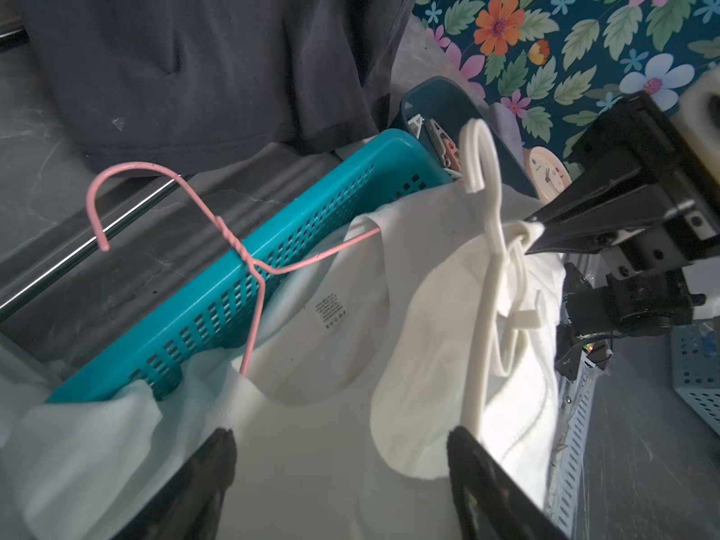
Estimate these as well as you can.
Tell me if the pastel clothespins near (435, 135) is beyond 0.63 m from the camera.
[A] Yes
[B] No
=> [B]
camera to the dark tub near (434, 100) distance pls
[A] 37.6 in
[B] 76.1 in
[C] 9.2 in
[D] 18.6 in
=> [D]
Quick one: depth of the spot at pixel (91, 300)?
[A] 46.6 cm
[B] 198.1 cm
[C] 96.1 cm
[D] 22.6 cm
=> [D]
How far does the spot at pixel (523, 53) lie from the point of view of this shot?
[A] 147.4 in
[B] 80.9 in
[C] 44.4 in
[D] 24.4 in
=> [D]
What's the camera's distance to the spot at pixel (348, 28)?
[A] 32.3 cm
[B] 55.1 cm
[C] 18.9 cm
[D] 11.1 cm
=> [A]
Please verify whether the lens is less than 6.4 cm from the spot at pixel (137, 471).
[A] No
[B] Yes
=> [A]
